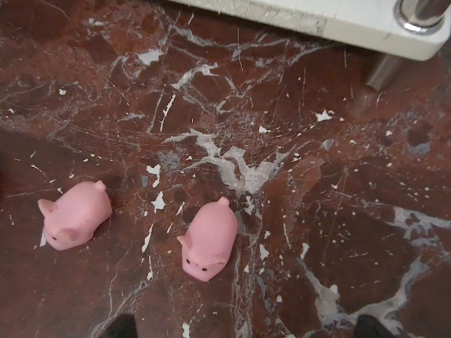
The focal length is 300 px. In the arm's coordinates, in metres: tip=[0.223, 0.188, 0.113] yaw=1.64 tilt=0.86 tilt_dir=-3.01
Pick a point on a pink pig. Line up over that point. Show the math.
Pink pig: pixel (207, 242)
Where the gripper would land: (249, 308)
Gap right in the image ~ -0.025 m
Gap up in the image ~ 0.037 m
Image right, in the arm's axes = (cos(yaw), sin(yaw)) = (cos(1.64), sin(1.64)) = (-0.069, 0.998)
Image up, in the arm's axes = (-sin(yaw), cos(yaw)) = (-0.998, -0.069)
Move = gap right * image right + gap up * image up = -0.025 * (-0.069, 0.998) + 0.037 * (-0.998, -0.069) = (-0.035, -0.028) m
New position = tip + move = (0.223, 0.188) + (-0.035, -0.028) = (0.188, 0.160) m
Length of the move = sqrt((-0.035)**2 + (-0.028)**2) = 0.045 m
Lined up to begin with (within 0.02 m)? 0.045 >= 0.02, so no
